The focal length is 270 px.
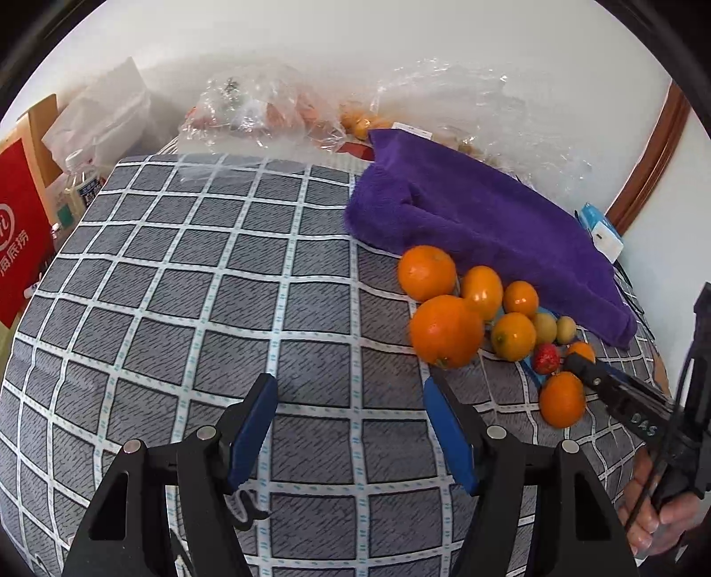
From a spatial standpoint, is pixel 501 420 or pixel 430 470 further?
pixel 501 420

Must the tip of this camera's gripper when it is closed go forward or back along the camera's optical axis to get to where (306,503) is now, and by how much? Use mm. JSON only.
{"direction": "back", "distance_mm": 37}

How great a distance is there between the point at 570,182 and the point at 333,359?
558 millimetres

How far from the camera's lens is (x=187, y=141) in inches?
7.84

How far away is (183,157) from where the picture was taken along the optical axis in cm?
20.0

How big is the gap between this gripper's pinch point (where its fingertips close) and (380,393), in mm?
18

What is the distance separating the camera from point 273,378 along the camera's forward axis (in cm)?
10.9

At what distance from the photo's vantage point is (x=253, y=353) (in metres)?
0.132

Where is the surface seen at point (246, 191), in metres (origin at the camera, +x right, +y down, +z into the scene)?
(-0.088, -0.098, 0.203)

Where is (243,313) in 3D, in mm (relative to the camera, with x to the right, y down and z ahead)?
(-60, 3, 144)

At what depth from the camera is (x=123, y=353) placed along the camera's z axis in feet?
0.353

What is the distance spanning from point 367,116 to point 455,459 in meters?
0.410

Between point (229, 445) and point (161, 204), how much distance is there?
0.676ft

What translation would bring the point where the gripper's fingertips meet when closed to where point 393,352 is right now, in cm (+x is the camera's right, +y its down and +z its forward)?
(2.4, -1.0, 2.1)

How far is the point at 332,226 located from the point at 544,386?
0.641ft

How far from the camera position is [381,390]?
0.135m

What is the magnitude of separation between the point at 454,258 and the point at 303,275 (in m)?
0.111

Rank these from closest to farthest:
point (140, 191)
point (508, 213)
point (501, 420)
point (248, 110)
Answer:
point (501, 420), point (140, 191), point (248, 110), point (508, 213)

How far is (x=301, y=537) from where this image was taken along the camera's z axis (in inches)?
3.33

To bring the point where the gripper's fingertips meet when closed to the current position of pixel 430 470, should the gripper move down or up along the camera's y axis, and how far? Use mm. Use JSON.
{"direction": "down", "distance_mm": 46}

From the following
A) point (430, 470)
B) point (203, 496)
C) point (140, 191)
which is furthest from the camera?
point (140, 191)

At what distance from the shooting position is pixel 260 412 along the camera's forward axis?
3.53 inches

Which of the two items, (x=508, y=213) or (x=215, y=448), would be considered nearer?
(x=215, y=448)

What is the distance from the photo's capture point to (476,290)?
17.3cm

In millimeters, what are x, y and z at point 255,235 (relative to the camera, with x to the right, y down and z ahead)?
(-68, -52, 180)

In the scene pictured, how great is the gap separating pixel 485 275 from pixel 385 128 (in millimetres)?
279

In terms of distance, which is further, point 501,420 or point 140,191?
point 140,191
